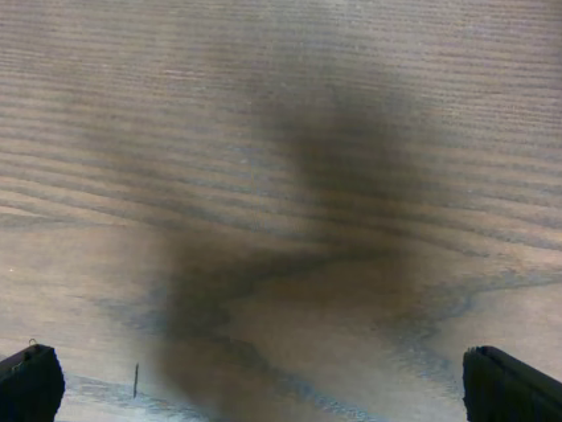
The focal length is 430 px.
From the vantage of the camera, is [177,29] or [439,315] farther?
[177,29]

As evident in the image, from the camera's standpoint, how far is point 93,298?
7.35 inches

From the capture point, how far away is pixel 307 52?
21.8 cm

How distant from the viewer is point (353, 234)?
0.629 feet

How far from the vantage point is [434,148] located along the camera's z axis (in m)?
0.202

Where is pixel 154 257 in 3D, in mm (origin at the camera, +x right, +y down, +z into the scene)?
(-58, 21, 191)

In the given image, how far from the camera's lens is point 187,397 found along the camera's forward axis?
0.574 ft

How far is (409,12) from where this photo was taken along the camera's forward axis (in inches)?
8.76

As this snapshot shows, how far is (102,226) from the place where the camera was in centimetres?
19.5

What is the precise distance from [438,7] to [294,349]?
0.599 ft

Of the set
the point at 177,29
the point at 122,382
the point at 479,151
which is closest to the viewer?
the point at 122,382

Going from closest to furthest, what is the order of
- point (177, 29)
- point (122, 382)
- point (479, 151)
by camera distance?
point (122, 382) → point (479, 151) → point (177, 29)

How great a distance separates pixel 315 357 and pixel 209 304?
5.0cm

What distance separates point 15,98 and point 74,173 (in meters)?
0.057

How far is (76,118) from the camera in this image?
0.211m

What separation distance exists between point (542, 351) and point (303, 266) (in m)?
0.102

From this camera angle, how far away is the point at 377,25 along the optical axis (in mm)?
221

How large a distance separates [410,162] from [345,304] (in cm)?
7.2

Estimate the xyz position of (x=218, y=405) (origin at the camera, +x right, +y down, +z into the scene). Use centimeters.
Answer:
(-2.6, 8.0, 17.4)

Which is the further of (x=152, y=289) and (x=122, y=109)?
(x=122, y=109)

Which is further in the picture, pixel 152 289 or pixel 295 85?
pixel 295 85

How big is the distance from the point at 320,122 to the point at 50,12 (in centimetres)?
16.2

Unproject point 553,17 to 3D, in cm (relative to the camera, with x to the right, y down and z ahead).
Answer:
(13.4, -9.5, 21.9)
